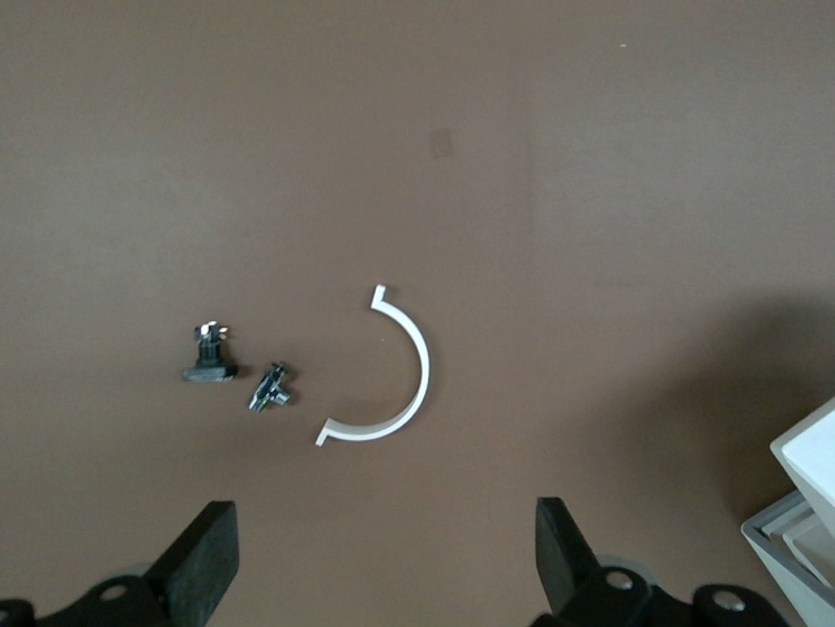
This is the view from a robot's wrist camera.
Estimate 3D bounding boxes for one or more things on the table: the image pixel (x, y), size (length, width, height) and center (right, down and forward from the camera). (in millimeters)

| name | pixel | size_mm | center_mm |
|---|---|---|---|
| small metal connector | [269, 389] | [60, 36, 16] | [-161, 87, 573] |

